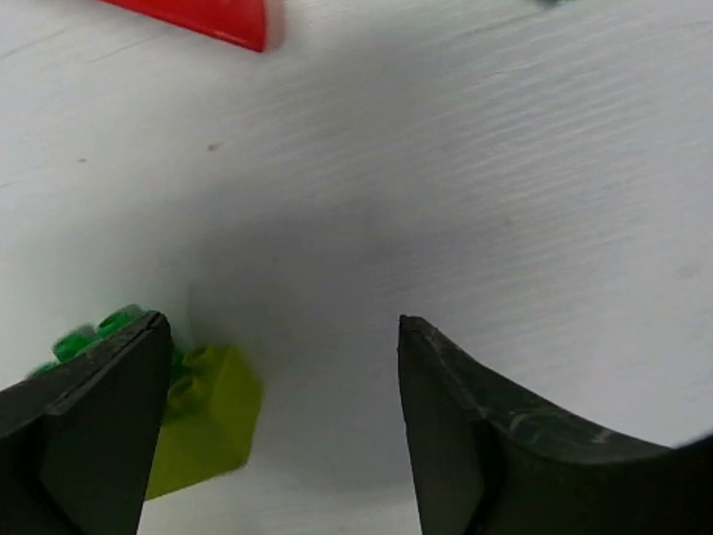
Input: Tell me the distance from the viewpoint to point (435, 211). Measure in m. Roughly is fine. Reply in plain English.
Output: 0.15 metres.
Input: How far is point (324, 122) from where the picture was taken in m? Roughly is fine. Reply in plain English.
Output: Close to 0.14 metres.
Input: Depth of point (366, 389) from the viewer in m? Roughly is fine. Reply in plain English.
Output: 0.18 metres or so.
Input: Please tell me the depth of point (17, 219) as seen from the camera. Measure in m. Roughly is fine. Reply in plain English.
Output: 0.16 metres, roughly.
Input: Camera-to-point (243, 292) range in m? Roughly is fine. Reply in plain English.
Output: Looks like 0.16 metres.
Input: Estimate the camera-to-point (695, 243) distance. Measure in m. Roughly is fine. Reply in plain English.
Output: 0.16 metres from the camera.
